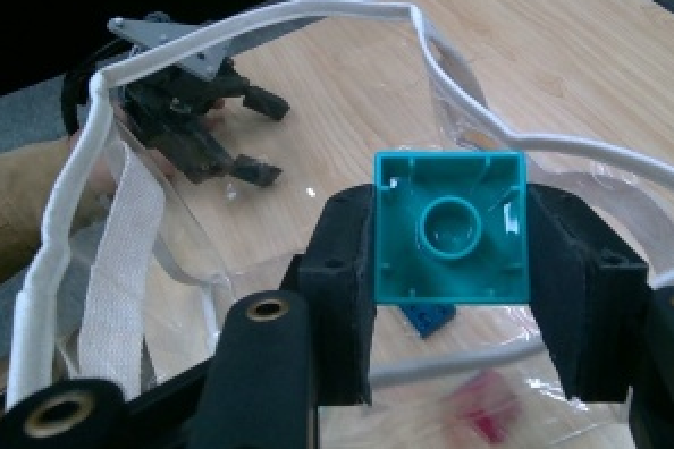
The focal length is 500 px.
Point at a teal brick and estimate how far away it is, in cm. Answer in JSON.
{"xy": [450, 230], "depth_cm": 11.0}
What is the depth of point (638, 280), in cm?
7.2
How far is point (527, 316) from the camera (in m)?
0.356
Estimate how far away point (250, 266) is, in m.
0.394
